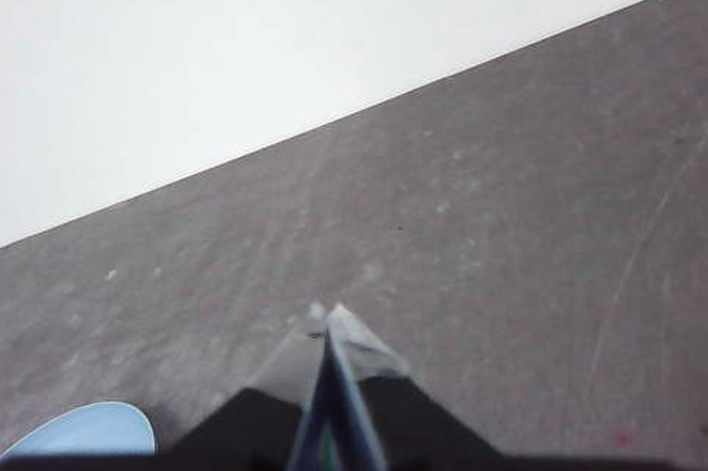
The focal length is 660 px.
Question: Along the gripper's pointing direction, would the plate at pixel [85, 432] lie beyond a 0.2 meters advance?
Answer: Yes.

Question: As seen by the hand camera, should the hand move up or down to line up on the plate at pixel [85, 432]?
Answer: Down.

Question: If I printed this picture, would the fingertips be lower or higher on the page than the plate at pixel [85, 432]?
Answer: Higher.

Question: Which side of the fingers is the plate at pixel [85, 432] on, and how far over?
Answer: Left 0.185 meters.

